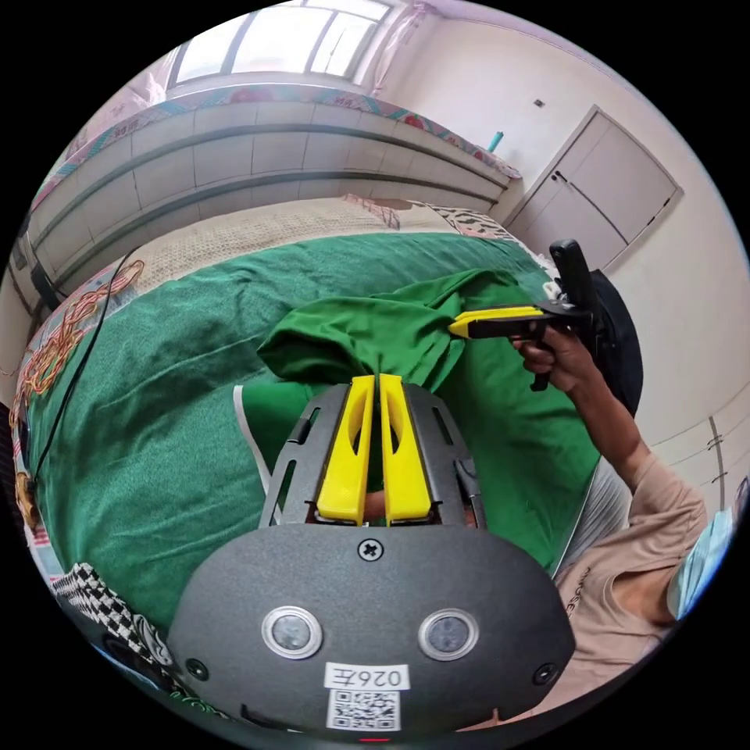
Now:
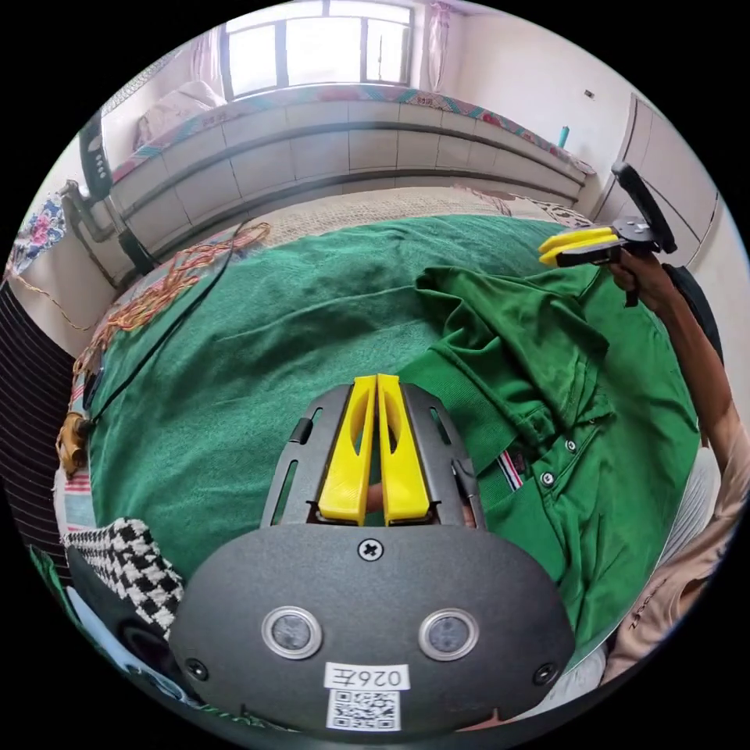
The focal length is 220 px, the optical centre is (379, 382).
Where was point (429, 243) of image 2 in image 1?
[274, 284]
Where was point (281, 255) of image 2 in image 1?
[141, 311]
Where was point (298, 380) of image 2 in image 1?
[156, 442]
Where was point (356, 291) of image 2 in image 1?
[194, 352]
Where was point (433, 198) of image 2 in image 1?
[312, 214]
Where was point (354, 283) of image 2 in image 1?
[192, 344]
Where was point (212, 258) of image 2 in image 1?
[95, 306]
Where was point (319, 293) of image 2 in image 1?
[162, 359]
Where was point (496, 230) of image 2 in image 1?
[361, 255]
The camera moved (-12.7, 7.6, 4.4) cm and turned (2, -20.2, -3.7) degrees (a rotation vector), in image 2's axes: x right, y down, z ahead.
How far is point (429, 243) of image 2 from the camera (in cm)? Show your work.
Same point in image 1: (274, 284)
Lens distortion: too large to triangulate
Estimated depth ≈ 32.5 cm
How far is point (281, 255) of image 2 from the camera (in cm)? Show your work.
Same point in image 1: (141, 311)
Lens distortion: too large to triangulate
Estimated depth ≈ 30.2 cm
